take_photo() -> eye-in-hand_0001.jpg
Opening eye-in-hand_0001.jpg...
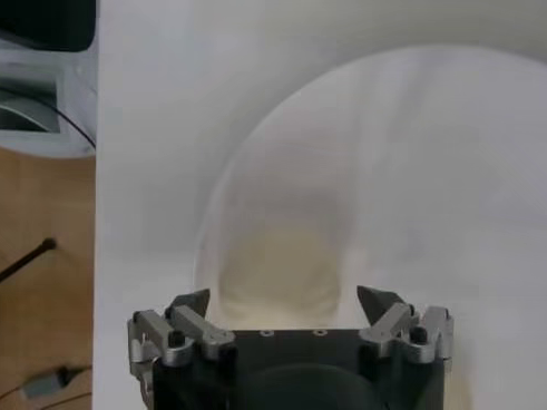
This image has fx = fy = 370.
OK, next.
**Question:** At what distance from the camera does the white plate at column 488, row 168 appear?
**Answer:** 24.3 cm

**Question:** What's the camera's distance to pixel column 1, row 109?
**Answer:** 76.4 cm

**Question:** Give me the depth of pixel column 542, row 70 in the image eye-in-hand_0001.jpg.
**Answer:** 22.4 cm

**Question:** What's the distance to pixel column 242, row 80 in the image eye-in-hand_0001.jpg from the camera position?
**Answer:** 25.3 cm

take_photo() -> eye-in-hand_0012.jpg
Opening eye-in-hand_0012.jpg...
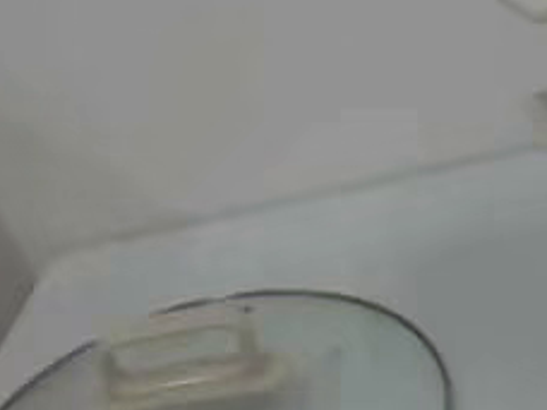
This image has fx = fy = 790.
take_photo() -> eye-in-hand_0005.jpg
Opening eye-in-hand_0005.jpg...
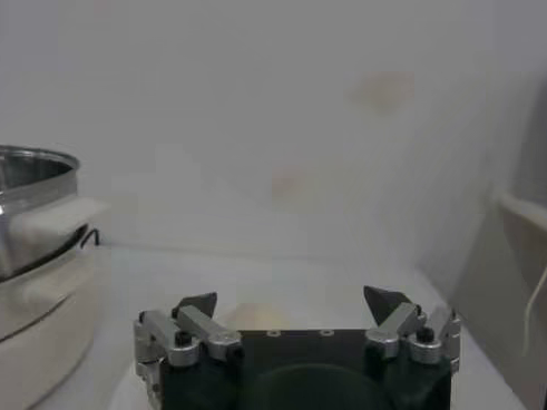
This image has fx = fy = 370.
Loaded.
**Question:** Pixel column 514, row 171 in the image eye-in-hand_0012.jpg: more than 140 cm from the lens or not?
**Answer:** no

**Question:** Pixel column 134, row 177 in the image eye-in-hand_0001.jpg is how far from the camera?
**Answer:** 26.1 cm

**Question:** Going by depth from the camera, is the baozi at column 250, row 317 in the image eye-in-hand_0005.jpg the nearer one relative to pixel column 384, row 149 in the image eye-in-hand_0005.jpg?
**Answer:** yes

